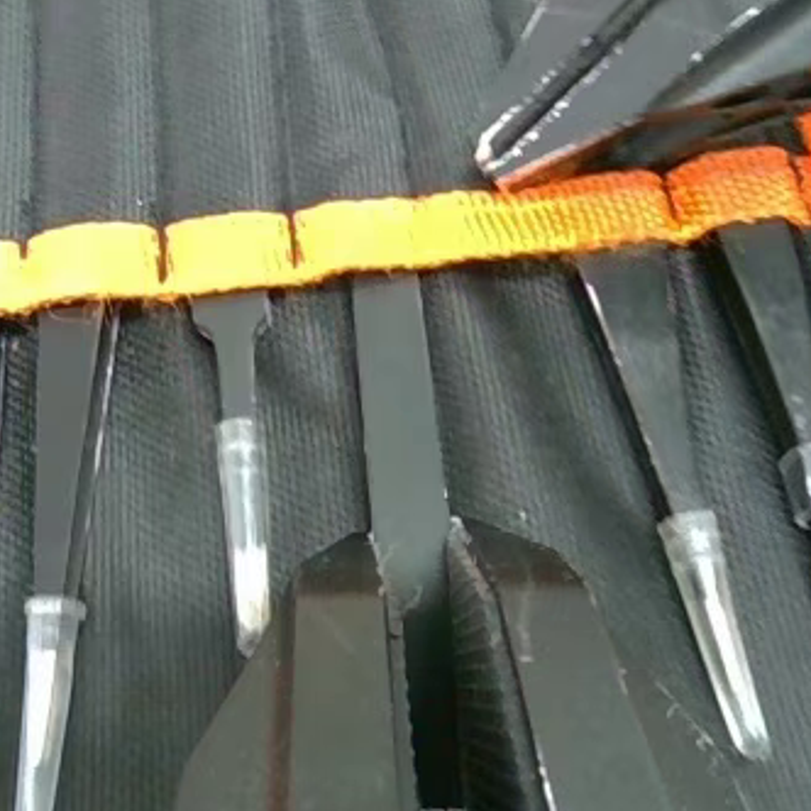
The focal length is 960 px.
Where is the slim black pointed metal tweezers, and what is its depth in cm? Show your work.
Location: (624, 282)
Edge pixels: (620, 251), (764, 756)
Apparent span = √((764 − 620)² + (756 − 251)²) = 525 px
Real span ≈ 6.0 cm
Depth = focal length × real span / apparent span = 960 × 6.0 / 525 = 11.0 cm
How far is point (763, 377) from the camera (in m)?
0.111
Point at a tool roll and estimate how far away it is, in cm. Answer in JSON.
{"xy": [147, 98], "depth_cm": 12.4}
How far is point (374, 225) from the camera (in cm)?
11.9
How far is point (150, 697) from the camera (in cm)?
10.1
